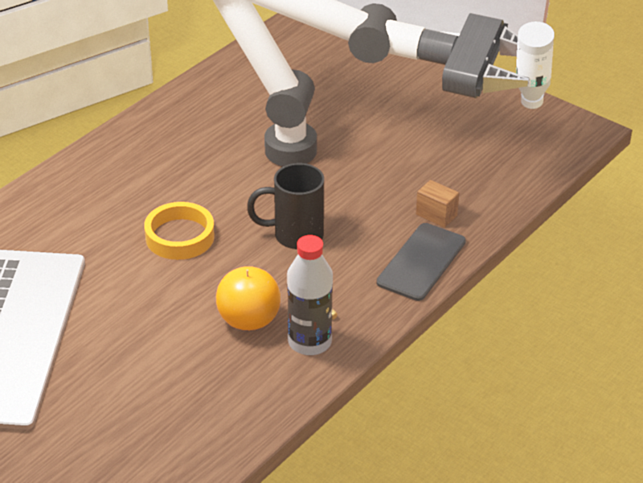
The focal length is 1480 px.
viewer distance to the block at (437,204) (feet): 6.6
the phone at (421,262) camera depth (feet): 6.4
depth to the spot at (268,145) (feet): 6.9
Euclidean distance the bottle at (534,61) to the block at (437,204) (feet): 0.8
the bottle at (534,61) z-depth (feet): 6.3
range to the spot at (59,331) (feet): 6.1
